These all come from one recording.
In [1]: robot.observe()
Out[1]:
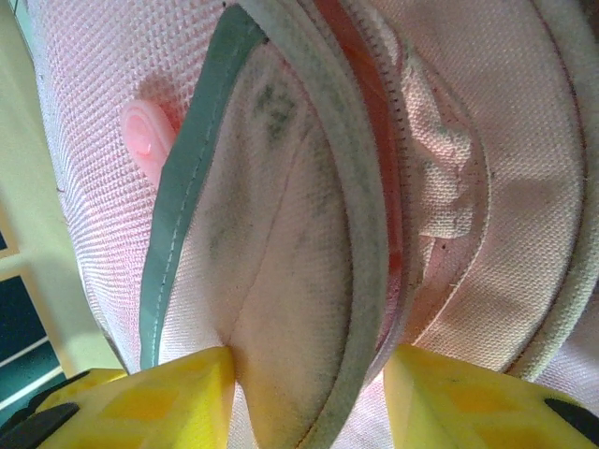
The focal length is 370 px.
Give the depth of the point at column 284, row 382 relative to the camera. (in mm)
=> 84
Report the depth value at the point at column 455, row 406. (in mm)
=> 61
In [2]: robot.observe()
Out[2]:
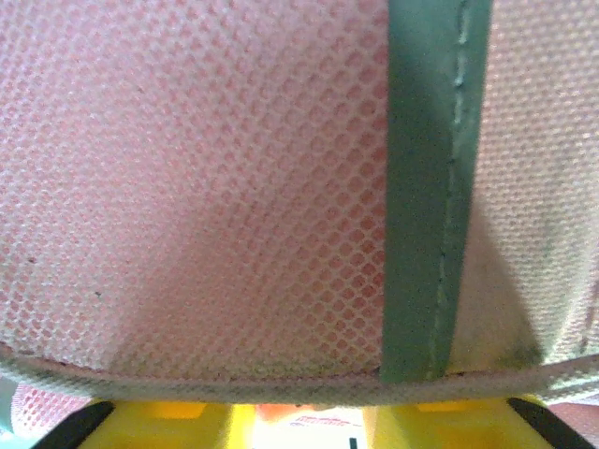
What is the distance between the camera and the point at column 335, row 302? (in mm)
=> 64
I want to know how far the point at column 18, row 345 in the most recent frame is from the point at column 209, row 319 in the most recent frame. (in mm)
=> 36
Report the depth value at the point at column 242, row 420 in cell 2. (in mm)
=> 75
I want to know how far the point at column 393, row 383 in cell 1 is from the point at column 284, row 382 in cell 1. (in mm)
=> 27
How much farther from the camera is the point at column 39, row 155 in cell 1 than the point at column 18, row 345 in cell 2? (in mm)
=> 494
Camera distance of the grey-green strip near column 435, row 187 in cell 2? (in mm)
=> 57
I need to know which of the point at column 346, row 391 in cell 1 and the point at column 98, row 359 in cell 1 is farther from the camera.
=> point at column 98, row 359 in cell 1
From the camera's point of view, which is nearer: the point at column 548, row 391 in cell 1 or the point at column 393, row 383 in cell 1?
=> point at column 548, row 391 in cell 1
